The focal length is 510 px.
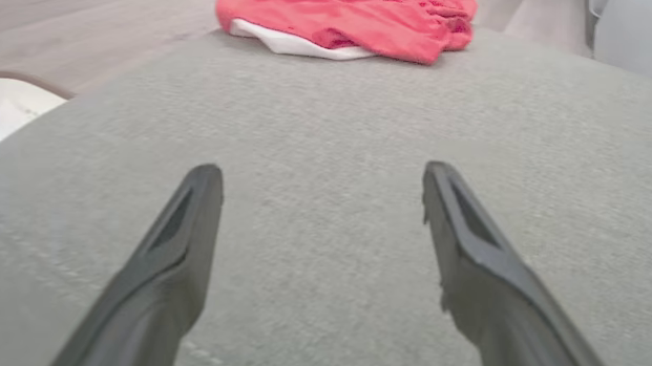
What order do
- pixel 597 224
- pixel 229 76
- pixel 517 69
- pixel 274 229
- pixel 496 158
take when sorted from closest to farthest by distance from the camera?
pixel 274 229, pixel 597 224, pixel 496 158, pixel 229 76, pixel 517 69

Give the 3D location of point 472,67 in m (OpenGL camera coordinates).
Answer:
(0.117, 0.092, -0.402)

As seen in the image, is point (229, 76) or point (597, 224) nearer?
point (597, 224)

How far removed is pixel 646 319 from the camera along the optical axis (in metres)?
0.23

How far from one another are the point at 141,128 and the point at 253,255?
11.0 cm

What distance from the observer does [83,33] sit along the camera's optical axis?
3.761 ft

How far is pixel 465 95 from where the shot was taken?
1.171ft

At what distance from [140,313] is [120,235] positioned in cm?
18.2

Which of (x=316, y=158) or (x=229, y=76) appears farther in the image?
(x=229, y=76)

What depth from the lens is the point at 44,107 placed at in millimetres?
666

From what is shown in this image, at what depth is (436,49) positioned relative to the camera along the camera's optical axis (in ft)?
1.27

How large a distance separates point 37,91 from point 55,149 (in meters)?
0.46

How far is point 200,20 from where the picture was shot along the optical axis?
52.41 inches

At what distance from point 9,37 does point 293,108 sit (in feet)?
3.43

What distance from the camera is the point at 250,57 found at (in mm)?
373

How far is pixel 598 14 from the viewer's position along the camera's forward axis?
164.3cm

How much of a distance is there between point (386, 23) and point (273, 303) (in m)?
0.27

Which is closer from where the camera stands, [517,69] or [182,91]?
[182,91]

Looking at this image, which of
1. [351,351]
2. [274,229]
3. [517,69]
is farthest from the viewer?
[517,69]

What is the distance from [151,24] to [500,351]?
1332 mm

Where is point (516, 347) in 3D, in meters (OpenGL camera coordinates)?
(0.025, -0.022, -0.070)

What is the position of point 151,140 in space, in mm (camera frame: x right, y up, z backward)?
(-96, 24, -281)

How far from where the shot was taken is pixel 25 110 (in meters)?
0.67
